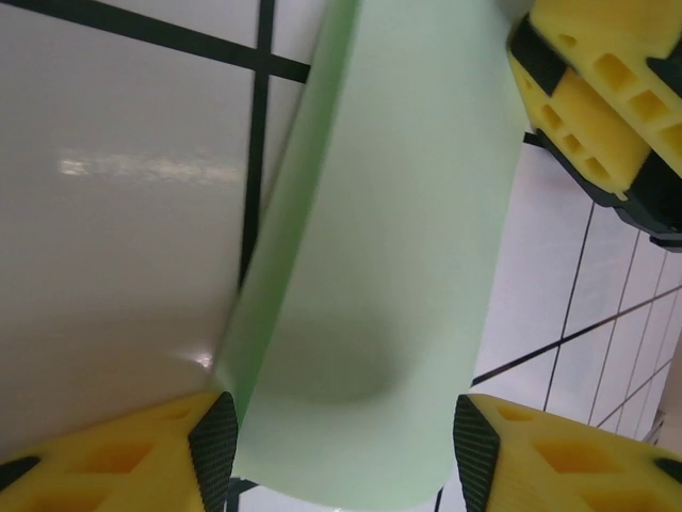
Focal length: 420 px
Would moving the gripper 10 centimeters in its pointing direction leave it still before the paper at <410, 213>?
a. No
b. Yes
a
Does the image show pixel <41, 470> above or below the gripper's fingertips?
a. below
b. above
a
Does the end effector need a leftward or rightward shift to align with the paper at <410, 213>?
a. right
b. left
a
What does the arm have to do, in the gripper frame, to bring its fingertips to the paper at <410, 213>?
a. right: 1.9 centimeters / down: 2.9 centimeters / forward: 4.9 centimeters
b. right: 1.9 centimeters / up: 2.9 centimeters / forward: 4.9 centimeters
b
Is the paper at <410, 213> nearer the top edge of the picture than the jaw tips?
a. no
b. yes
b
